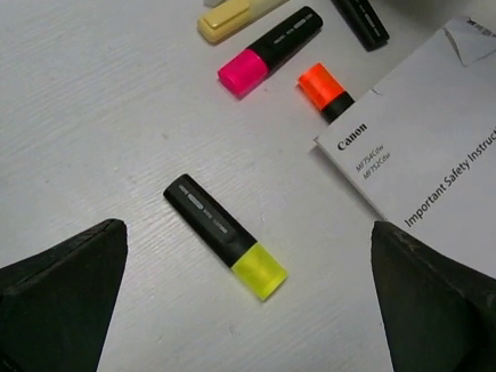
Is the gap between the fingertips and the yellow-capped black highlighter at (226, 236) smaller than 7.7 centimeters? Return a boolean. false
